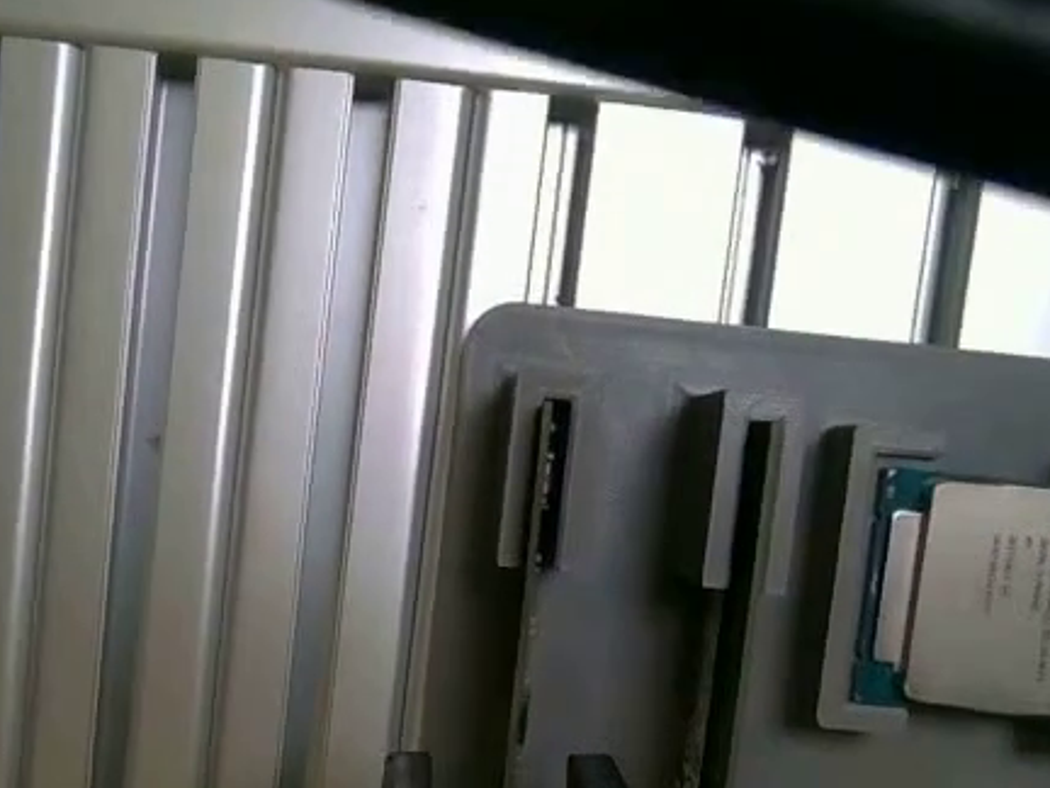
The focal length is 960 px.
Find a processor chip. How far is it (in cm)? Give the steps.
Location: (1022, 560)
Edges: (1000, 711), (1032, 487)
Span in the image = √((1032 − 1000)² + (711 − 487)²) = 226 px
Real span ≈ 4.2 cm
Distance = focal length × real span ÷ span in the image = 960 × 4.2 ÷ 226 = 17.8 cm
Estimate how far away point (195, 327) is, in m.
0.200
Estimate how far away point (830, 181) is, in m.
0.195
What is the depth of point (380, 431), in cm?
19.9
